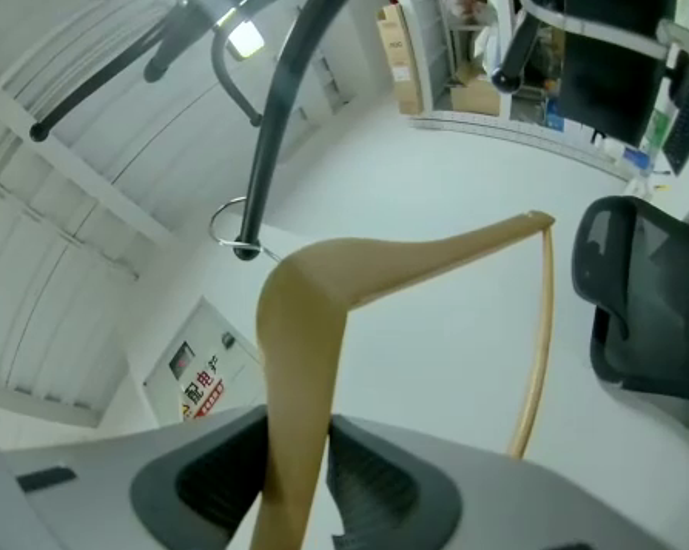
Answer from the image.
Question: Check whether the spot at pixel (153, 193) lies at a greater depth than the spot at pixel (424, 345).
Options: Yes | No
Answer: Yes

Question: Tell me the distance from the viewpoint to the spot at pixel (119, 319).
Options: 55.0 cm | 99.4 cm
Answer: 99.4 cm

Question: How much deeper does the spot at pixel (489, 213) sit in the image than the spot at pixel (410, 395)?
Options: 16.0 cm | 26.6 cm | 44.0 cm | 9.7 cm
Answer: 44.0 cm

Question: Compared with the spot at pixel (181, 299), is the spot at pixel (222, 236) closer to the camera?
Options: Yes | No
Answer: No

